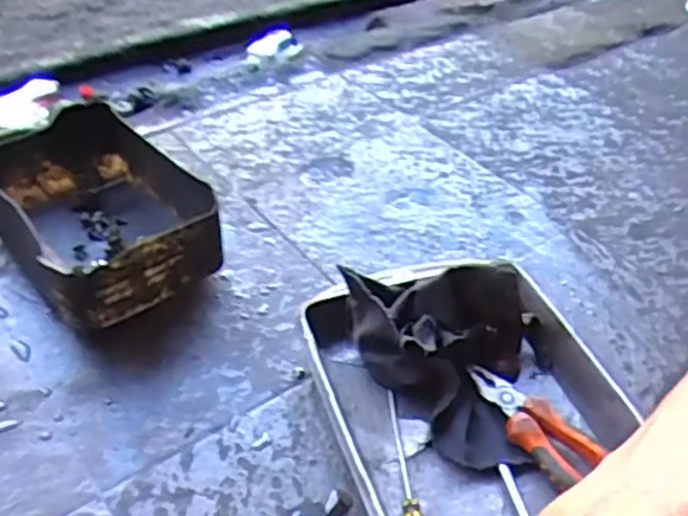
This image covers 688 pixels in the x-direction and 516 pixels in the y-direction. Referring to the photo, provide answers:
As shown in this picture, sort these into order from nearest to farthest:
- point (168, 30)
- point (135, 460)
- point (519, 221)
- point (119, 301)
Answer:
point (135, 460) < point (119, 301) < point (519, 221) < point (168, 30)

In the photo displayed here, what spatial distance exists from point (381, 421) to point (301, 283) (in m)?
0.192

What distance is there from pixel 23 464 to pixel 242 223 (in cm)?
34.7

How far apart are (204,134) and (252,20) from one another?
0.455 meters

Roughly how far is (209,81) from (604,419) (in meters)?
0.813

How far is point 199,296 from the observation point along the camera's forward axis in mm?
734

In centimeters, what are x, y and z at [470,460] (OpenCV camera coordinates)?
(10.4, 16.7, 58.3)

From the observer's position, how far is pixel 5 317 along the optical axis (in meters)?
0.713

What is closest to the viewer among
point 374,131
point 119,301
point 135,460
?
point 135,460

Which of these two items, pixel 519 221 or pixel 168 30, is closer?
pixel 519 221

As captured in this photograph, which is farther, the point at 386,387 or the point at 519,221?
the point at 519,221

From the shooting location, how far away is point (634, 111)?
102.9 cm

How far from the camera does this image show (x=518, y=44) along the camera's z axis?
1.209 meters

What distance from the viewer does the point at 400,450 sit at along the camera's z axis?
60.2 centimetres

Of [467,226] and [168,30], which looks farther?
[168,30]

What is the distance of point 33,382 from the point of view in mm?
653

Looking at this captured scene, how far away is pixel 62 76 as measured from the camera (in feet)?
3.959

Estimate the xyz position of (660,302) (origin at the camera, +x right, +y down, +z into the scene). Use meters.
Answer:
(0.335, 0.047, 0.746)

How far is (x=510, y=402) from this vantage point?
2.011ft

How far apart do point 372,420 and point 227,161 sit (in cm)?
43.8

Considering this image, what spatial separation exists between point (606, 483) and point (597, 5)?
1.408 meters

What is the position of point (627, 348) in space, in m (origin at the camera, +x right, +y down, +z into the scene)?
(0.278, 0.089, 0.692)

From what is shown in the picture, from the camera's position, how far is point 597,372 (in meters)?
0.629
